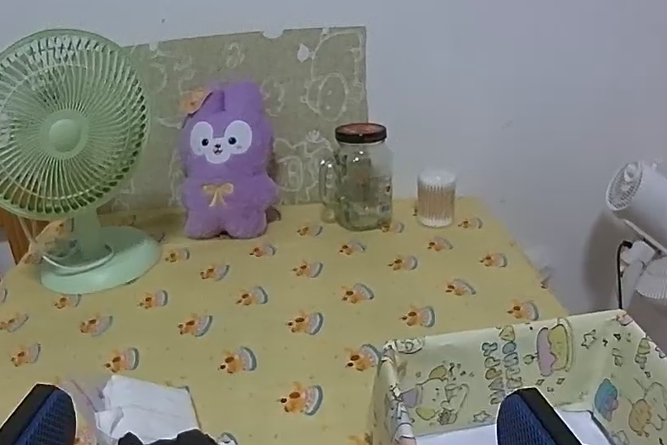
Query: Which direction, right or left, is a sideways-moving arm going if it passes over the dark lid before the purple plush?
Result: left
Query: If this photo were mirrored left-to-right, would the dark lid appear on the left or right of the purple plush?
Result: left
